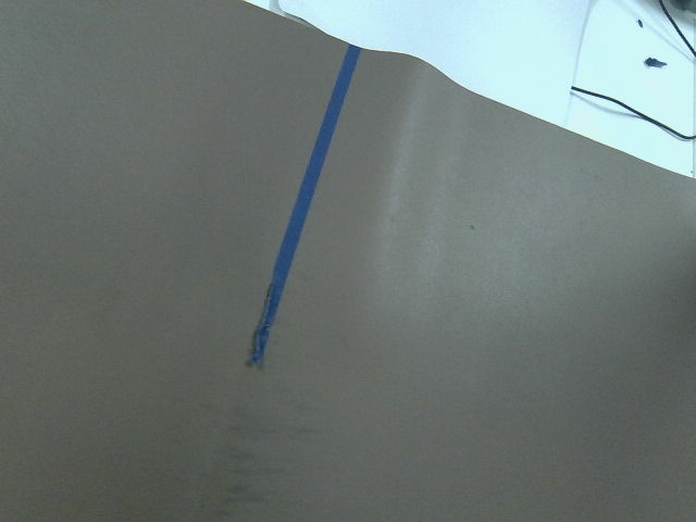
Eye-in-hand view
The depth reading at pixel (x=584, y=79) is fifty-nine centimetres.
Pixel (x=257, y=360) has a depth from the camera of thirty-one centimetres.
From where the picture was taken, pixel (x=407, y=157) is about thirty-seven centimetres away.
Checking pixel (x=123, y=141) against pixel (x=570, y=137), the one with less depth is pixel (x=123, y=141).
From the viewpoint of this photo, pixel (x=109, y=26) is thirty-five centimetres away.
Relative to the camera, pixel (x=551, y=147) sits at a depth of forty-one centimetres.
